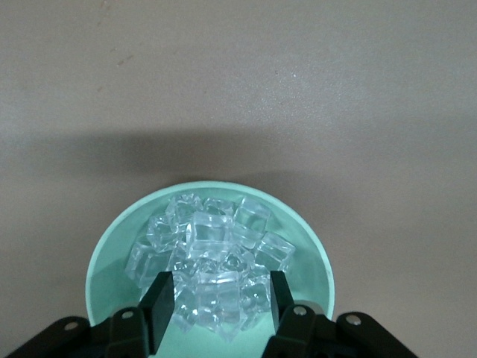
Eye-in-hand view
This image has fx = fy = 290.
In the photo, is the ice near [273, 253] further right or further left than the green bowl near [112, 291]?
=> right
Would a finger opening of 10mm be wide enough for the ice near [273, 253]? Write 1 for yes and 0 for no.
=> 0
